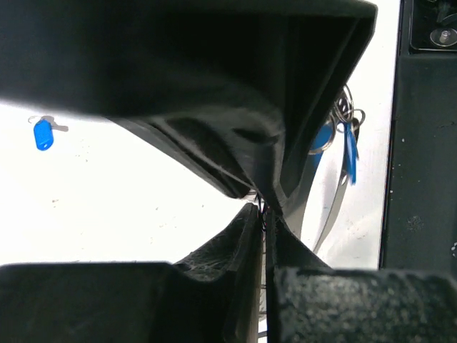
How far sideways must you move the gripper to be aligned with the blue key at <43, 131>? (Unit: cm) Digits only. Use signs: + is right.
-29.8
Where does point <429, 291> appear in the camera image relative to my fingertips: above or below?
below
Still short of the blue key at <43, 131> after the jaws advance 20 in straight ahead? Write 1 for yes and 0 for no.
0
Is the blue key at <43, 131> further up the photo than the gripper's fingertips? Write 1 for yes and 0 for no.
1
